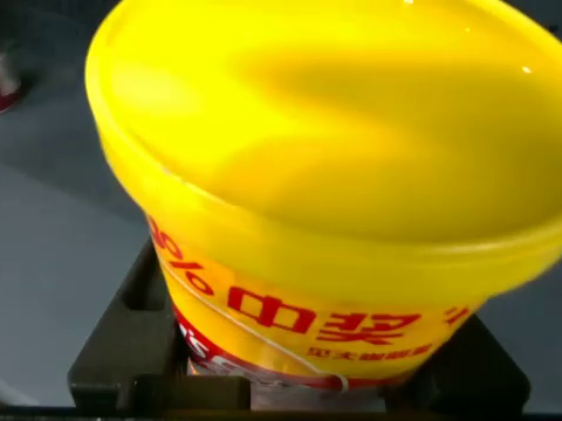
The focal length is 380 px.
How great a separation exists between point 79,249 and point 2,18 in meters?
0.307

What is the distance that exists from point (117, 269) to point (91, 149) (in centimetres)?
13.3

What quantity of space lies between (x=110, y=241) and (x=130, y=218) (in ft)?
0.082

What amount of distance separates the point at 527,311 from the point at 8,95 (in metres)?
0.467

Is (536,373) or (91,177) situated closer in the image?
(536,373)

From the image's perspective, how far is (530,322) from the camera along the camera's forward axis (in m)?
0.282

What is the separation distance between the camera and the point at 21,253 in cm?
26.0

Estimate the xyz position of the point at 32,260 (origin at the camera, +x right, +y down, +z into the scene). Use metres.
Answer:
(-0.176, 0.035, 0.257)

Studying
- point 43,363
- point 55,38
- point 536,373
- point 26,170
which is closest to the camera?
point 43,363

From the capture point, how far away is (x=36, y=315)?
23.4 cm

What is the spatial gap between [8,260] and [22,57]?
0.871ft

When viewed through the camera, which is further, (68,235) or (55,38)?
(55,38)

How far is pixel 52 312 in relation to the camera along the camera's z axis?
0.776ft

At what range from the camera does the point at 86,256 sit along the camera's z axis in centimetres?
26.6

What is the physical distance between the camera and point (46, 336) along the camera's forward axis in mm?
226

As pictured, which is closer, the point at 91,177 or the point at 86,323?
the point at 86,323

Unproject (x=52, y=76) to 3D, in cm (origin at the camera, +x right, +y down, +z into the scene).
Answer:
(-24.3, -14.3, 39.0)

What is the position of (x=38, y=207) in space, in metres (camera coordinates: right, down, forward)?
(-0.190, -0.002, 0.286)

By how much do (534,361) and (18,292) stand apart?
0.340m

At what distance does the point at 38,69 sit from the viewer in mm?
392

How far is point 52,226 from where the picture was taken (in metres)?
0.277

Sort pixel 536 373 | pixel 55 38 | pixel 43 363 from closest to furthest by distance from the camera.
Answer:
pixel 43 363 → pixel 536 373 → pixel 55 38

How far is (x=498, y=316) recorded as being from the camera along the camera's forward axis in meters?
0.281
